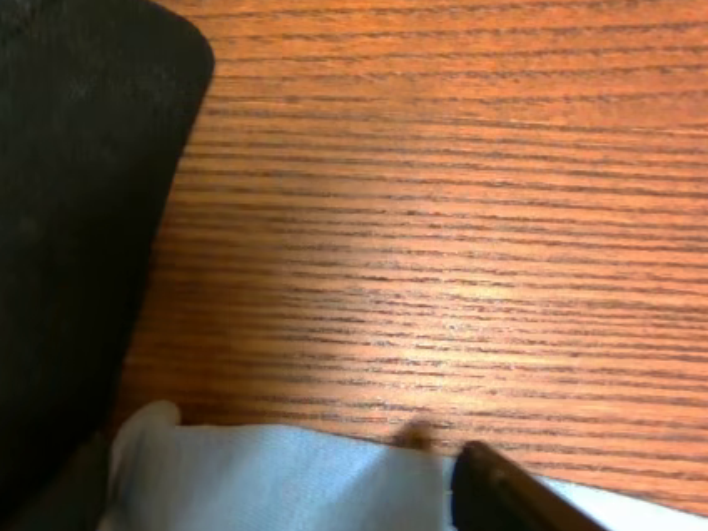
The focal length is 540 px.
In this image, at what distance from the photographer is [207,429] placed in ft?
0.355

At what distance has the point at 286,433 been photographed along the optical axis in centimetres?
11.0

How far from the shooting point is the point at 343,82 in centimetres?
12.2

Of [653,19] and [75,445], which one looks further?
[653,19]

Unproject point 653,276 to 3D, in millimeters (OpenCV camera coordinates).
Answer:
(63, 2, 123)

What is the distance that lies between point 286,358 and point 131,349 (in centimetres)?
3.3

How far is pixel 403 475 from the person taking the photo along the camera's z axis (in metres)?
0.111

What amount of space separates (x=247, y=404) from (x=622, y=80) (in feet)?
0.355

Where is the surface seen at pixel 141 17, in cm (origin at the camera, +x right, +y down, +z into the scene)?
(-4.5, -5.3, 11.1)

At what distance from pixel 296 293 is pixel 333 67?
51mm

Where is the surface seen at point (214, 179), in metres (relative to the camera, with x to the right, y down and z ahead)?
(-0.030, -0.019, 0.116)

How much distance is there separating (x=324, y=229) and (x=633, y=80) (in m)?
0.076

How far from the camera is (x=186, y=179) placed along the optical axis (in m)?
0.115

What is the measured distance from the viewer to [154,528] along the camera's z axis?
0.104 metres

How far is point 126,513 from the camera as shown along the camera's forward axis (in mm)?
104

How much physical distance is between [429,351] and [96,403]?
70 millimetres

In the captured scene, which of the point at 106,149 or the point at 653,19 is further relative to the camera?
the point at 653,19

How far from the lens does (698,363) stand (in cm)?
12.1

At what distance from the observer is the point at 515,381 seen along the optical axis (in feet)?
0.382

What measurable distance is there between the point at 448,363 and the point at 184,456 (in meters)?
0.058
